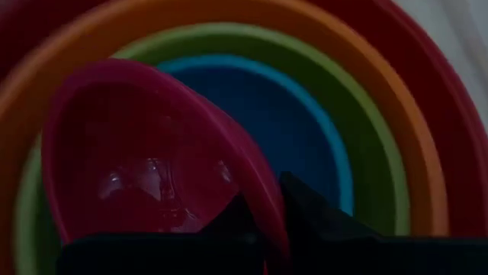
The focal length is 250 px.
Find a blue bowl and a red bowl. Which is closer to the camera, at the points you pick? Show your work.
Blue bowl: at (261, 98), depth ~ 15.9 cm
Red bowl: at (375, 17), depth ~ 13.4 cm
Compare the depths: 13.4 < 15.9
Answer: red bowl
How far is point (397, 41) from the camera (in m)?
0.129
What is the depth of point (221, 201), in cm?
12.3
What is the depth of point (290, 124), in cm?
15.4
